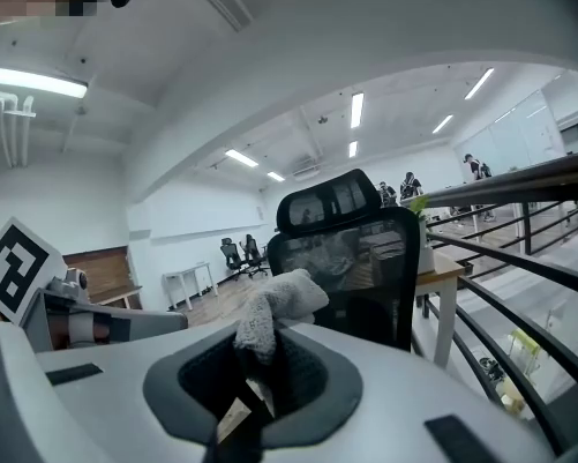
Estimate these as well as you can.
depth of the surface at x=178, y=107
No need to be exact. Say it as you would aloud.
one hundred sixty-five centimetres
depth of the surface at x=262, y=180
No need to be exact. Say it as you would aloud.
six hundred twenty-nine centimetres
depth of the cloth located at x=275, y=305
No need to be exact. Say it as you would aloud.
ten centimetres
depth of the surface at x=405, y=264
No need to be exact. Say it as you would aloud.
forty-five centimetres
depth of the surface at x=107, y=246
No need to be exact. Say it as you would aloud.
one hundred eighty-one centimetres
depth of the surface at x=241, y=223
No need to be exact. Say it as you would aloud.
five hundred fifty-six centimetres
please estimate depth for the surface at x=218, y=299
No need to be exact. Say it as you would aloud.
three hundred one centimetres
